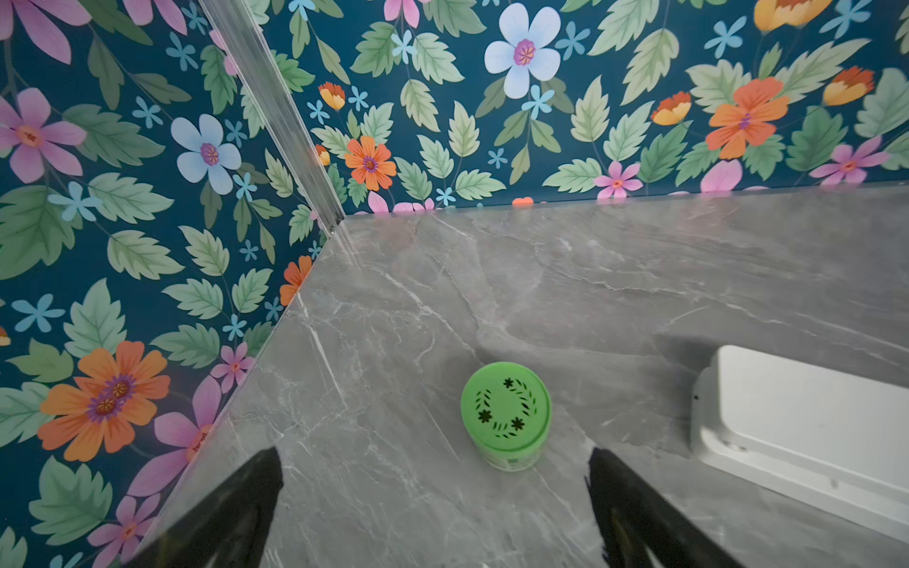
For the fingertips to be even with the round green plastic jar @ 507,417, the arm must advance 10.7 centimeters.
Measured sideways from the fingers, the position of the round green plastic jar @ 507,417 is 4.9 centimeters right.
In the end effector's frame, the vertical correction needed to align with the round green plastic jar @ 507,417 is 10.1 centimeters down.
